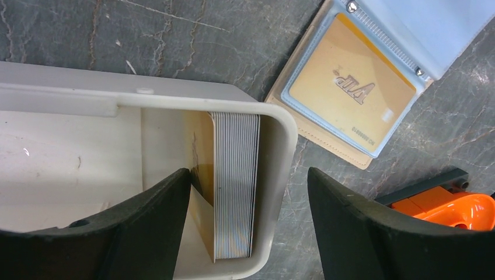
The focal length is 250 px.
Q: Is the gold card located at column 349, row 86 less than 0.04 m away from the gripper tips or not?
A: No.
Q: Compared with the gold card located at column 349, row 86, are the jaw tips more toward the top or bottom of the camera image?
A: Bottom.
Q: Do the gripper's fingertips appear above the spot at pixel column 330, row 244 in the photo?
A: Yes.
